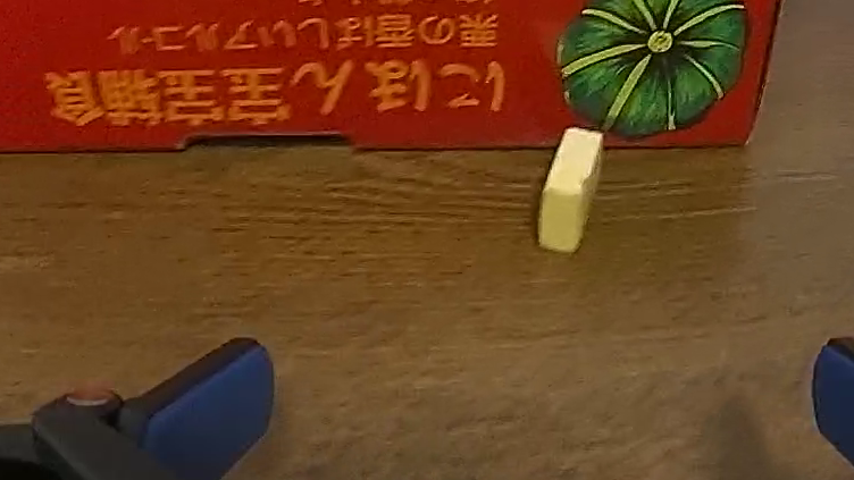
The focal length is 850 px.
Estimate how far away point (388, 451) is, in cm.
17.7
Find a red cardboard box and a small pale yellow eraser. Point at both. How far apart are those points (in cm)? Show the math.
Red cardboard box: pixel (639, 39), depth ≈ 25.5 cm
Small pale yellow eraser: pixel (570, 186), depth ≈ 22.7 cm
Difference in the image plane ≈ 4.8 cm
Depth difference = 25.5 − 22.7 = 2.8 cm
Distance = √(difference in the image plane² + depth difference²) = √(4.8² + 2.8²) = 5.6 cm
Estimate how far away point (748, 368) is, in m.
0.201
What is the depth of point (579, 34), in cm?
25.2
